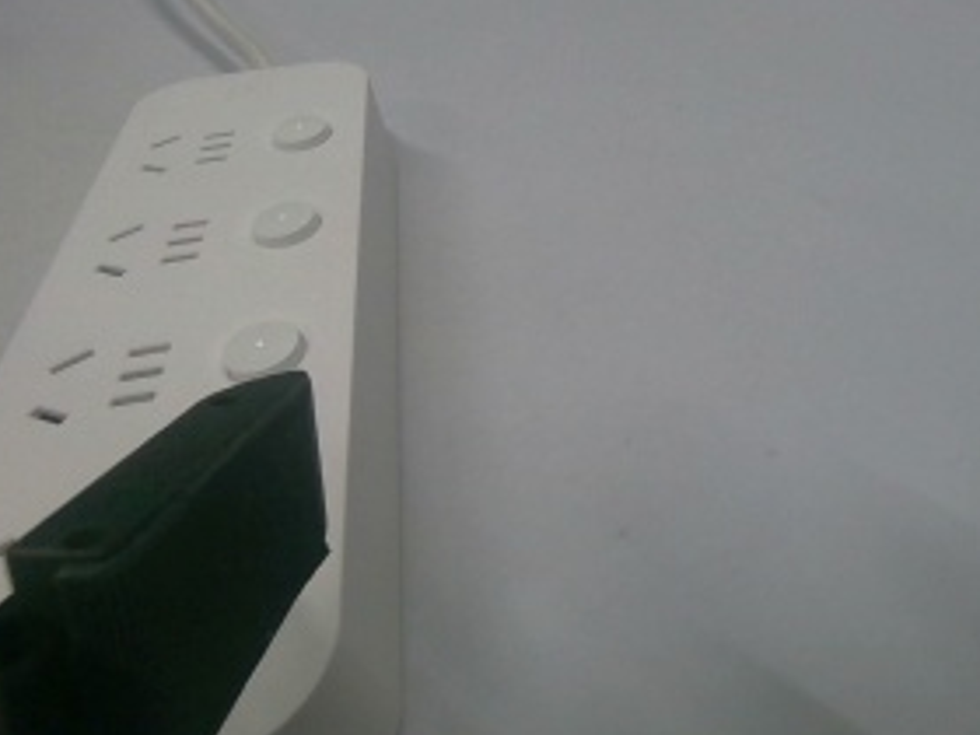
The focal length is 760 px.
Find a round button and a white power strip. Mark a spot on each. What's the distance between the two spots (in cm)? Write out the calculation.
Round button: pixel (264, 348), depth ≈ 14.1 cm
White power strip: pixel (218, 281), depth ≈ 15.8 cm
Difference across the image ≈ 2.2 cm
Depth difference = 15.8 - 14.1 = 1.7 cm
Straight-line distance = sqrt(difference across the image^2 + depth difference^2) = sqrt(2.2^2 + 1.7^2) = 2.8 cm
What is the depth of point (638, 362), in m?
0.18
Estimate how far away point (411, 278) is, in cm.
20.5
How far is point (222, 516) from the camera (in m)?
0.07
